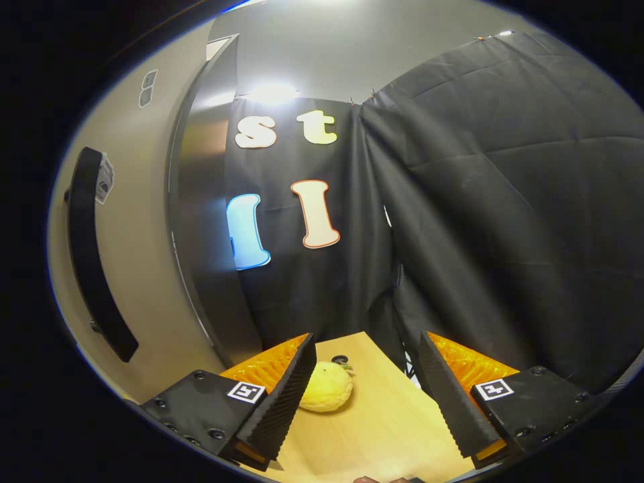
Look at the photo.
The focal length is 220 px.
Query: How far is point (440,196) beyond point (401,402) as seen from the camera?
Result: Point (440,196) is 24 centimeters farther back.
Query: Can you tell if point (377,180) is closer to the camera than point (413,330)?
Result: No.
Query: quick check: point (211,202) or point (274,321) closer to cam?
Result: The nearer one is point (211,202).
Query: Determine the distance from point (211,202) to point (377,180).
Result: Estimated: 75 centimeters.
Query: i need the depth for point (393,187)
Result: Roughly 84 centimeters.
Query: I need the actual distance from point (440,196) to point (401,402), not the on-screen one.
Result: Looks like 74 centimeters.
